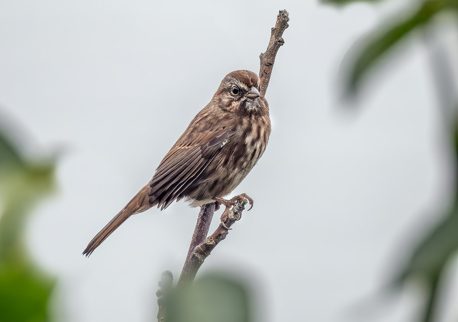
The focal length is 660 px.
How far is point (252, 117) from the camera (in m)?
0.441
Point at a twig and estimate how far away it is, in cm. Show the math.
Location: (209, 242)
Endpoints: (177, 285), (243, 198)
Span in the image = √((243 − 177)² + (285 − 198)²) = 109 px
Actual span ≈ 5.7 cm
Distance = focal length × actual span ÷ span in the image = 660 × 5.7 ÷ 109 = 34.5 cm
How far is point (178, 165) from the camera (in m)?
0.437
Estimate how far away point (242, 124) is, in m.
0.438
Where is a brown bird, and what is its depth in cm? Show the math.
Location: (206, 152)
Endpoints: (87, 255), (263, 97)
Span in the image = √((263 − 87)² + (255 − 97)²) = 237 px
Actual span ≈ 15.7 cm
Distance = focal length × actual span ÷ span in the image = 660 × 15.7 ÷ 237 = 43.7 cm
